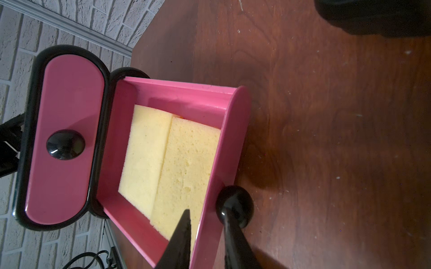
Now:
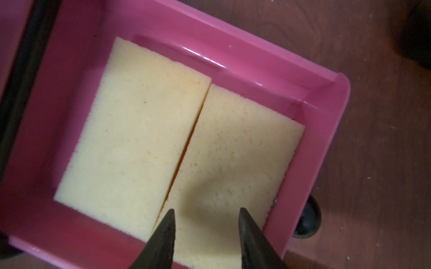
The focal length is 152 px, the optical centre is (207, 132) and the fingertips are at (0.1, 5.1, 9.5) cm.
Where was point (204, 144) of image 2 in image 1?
[172, 156]
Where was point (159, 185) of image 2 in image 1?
[153, 184]
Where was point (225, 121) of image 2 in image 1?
[181, 139]
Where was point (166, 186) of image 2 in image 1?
[156, 184]
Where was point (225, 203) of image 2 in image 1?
[185, 197]
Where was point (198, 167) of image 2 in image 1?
[170, 171]
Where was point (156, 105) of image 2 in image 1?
[149, 136]
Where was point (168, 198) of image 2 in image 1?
[158, 192]
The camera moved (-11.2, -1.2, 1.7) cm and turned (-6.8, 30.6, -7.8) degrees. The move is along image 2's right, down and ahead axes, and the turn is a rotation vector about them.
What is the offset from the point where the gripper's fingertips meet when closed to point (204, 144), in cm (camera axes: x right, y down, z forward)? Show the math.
Match in image 1: (172, 156)
Lens distortion: small
With the camera's turn undone = (172, 156) rotated by (6.8, -30.6, 7.8) degrees = (61, 129)
Parallax in x = 61 − 204 = -143 px
Pixels from centre = 61 − 207 = -146 px
Depth = (focal length × move right − pixels from centre × move ahead) / parallax = (152 × (-11.2) − (-146) × 1.7) / (-143) = (-1702.4 − (-248.2)) / (-143) = -1454.2 / (-143) = 10.2 cm
Right of the camera = (x − centre x) × depth / focal length = (204 − 207) × 10.2 / 152 = -0.2 cm
Down from the camera = (y − centre y) × depth / focal length = (144 − 132) × 10.2 / 152 = 0.8 cm
From the fingertips = (right, down, depth) − fingertips = (-0.2, 0.8, 10.2) − (0.1, 5.1, 9.5) = (-0.3, -4.3, 0.7) cm
Between the fingers? no
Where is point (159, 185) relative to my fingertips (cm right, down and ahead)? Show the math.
Match in image 1: (153, 184)
Lens distortion: small
With the camera's turn undone = (153, 184) rotated by (6.8, -30.6, 7.8) degrees = (21, 166)
Parallax in x = 21 − 159 = -138 px
Pixels from centre = 21 − 207 = -186 px
Depth = (focal length × move right − pixels from centre × move ahead) / parallax = (152 × (-11.2) − (-186) × 1.7) / (-138) = (-1702.4 − (-316.2)) / (-138) = -1386.2 / (-138) = 10.0 cm
Right of the camera ≈ -3.2 cm
Down from the camera ≈ 3.3 cm
From the fingertips = (right, down, depth) − fingertips = (-3.2, 3.3, 10.0) − (0.1, 5.1, 9.5) = (-3.3, -1.8, 0.5) cm
Between the fingers? maybe
